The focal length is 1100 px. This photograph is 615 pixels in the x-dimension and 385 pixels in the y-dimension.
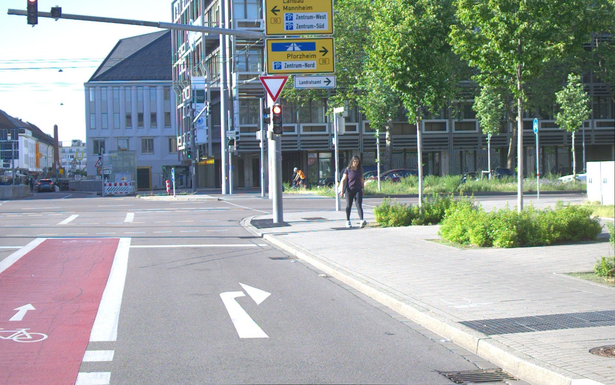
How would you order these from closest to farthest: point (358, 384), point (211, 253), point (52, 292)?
point (358, 384), point (52, 292), point (211, 253)

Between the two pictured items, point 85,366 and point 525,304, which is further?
point 525,304

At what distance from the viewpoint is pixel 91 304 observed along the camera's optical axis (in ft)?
42.2

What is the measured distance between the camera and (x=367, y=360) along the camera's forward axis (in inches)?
358

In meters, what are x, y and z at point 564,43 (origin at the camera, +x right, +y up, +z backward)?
(4.52, 2.52, -19.14)

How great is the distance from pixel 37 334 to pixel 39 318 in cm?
124

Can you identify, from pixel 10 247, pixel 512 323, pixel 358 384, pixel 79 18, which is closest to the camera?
pixel 358 384

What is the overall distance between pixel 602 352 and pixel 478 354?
3.89ft

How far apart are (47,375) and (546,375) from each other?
3.70m

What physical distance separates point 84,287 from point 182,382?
683 cm

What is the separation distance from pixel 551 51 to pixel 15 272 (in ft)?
33.0

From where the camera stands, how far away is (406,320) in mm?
11532

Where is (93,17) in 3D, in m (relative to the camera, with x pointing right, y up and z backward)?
(-5.57, 4.45, -28.80)

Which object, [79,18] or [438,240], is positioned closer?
[438,240]

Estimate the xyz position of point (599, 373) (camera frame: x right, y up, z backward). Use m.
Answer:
(2.02, -1.26, -7.55)

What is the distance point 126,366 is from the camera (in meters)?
8.87

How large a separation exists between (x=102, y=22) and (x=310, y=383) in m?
22.3

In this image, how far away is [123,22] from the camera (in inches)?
1145

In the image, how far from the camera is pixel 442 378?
838 centimetres

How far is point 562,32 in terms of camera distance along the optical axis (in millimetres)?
19454

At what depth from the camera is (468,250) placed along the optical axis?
18520 mm

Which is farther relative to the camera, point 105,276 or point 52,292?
point 105,276

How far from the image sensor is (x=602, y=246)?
60.7 feet
